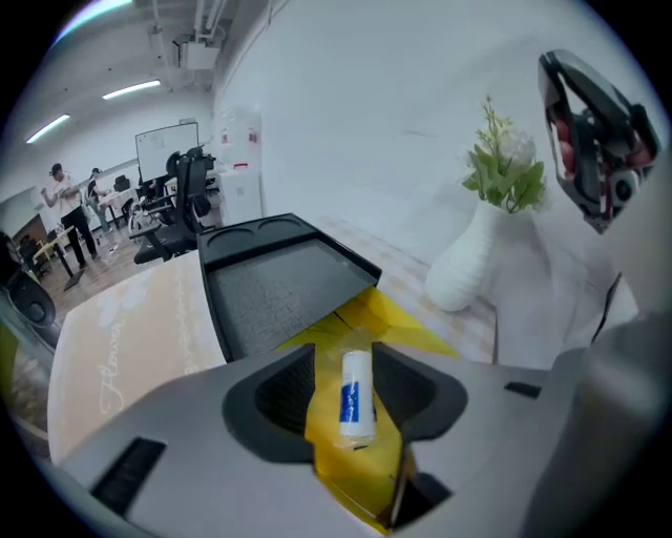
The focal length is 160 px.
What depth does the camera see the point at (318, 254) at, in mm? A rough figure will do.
254
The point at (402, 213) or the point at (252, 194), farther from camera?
point at (252, 194)
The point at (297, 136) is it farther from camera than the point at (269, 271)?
yep
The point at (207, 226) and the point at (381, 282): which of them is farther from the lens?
point at (207, 226)
